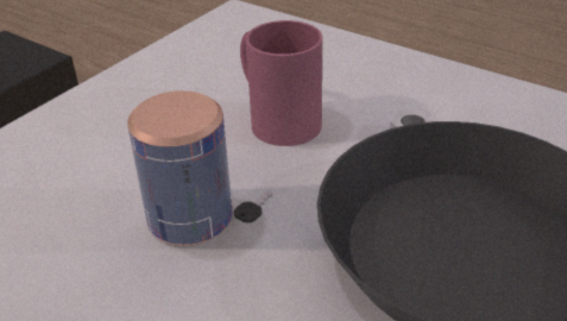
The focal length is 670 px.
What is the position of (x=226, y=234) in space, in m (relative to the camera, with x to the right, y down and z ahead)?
(-0.048, 0.063, 0.564)

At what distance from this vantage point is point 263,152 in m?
0.654

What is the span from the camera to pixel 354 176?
578 millimetres

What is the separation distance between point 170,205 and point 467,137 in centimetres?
27.6

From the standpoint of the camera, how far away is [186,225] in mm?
535

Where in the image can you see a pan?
(483, 243)

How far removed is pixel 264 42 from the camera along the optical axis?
661 millimetres

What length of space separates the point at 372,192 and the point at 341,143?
0.087m

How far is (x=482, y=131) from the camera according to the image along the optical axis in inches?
23.75

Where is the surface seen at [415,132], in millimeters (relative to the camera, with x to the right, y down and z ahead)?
(120, -26, 606)

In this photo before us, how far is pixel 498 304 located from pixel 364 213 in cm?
13.5

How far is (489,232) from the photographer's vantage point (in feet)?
1.810

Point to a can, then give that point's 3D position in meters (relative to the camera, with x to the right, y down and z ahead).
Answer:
[182,165], at (-0.076, 0.004, 0.499)

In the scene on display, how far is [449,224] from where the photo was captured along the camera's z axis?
1.840 feet

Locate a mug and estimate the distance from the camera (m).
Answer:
(284, 81), 0.615 m

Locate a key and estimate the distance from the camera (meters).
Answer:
[251, 209], 0.583 meters

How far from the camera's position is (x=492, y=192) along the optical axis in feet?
1.942
